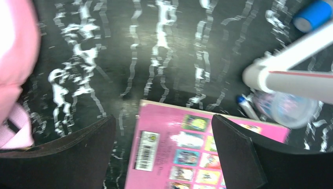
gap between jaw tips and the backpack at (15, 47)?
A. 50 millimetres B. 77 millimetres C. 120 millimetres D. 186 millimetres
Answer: D
